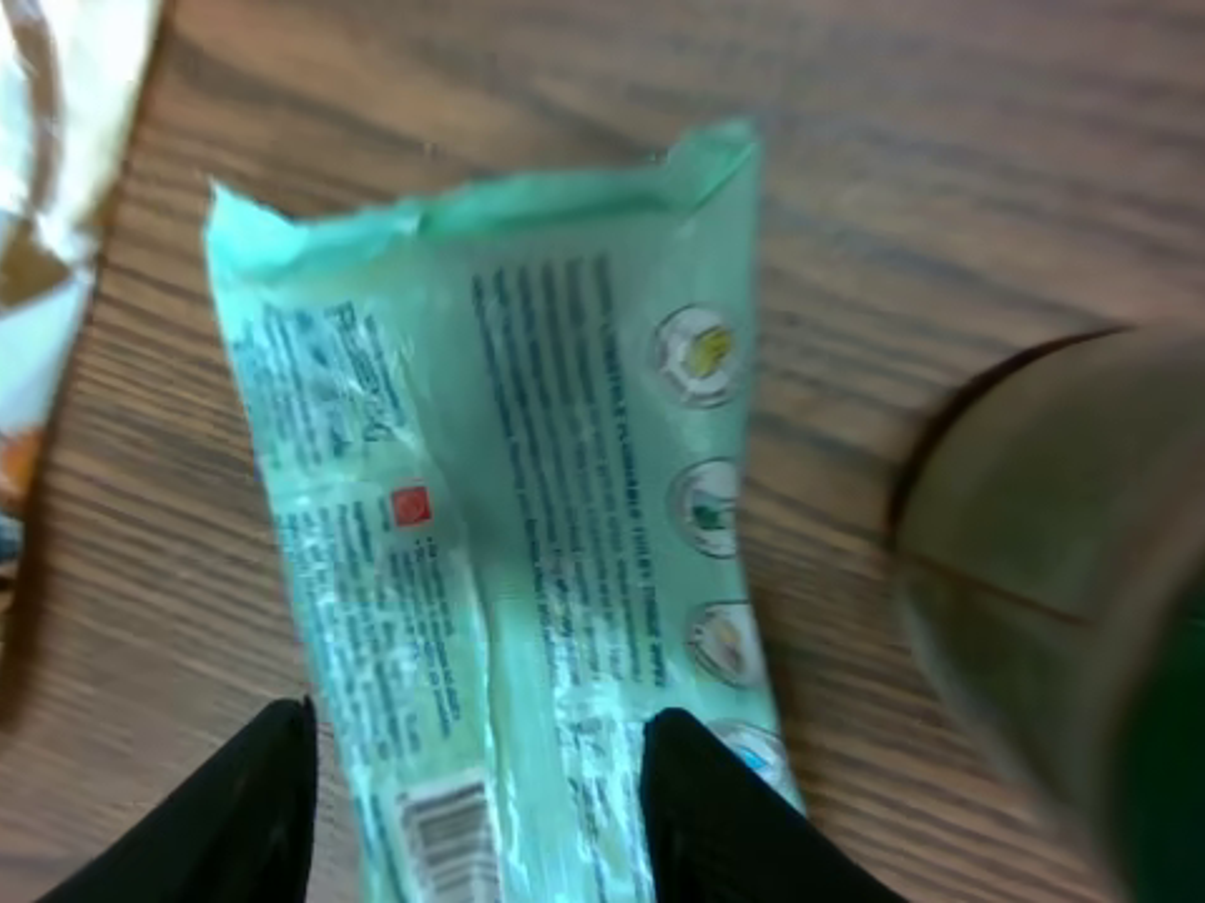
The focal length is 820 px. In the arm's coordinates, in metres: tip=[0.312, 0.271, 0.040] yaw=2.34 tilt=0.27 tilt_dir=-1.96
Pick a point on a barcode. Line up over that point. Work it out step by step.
Barcode: pixel (453, 829)
Going straight down, the gripper lands at: (505, 660)
Offset right in the image ≈ -0.007 m
Offset up in the image ≈ -0.028 m
Image right, in the arm's axes = (cos(yaw), sin(yaw)) = (cos(2.34), sin(2.34)) = (-0.696, 0.718)
Image up, in the arm's axes = (-sin(yaw), cos(yaw)) = (-0.718, -0.696)
Move = offset right × image right + offset up × image up = -0.007 × (-0.696, 0.718) + (-0.028) × (-0.718, -0.696) = (0.025, 0.014) m
Goal = tip + move = (0.312, 0.271) + (0.025, 0.014) = (0.337, 0.285) m
Distance to move = √(0.025² + 0.014²) = 0.029 m
Lined up to begin with (within 0.02 m)? 0.029 ≥ 0.02, so no
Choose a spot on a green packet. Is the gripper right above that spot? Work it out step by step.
Green packet: pixel (520, 502)
Going straight down, the gripper lands at: (505, 660)
Offset right in the image ≈ 0.002 m
Offset up in the image ≈ 0.024 m
Image right, in the arm's axes = (cos(yaw), sin(yaw)) = (cos(2.34), sin(2.34)) = (-0.696, 0.718)
Image up, in the arm's axes = (-sin(yaw), cos(yaw)) = (-0.718, -0.696)
Move = offset right × image right + offset up × image up = 0.002 × (-0.696, 0.718) + 0.024 × (-0.718, -0.696) = (-0.019, -0.015) m
Goal = tip + move = (0.312, 0.271) + (-0.019, -0.015) = (0.293, 0.256) m
Distance to move = √((-0.019)² + (-0.015)²) = 0.024 m
Lined up (within 0.02 m)? 0.024 ≥ 0.02, so no
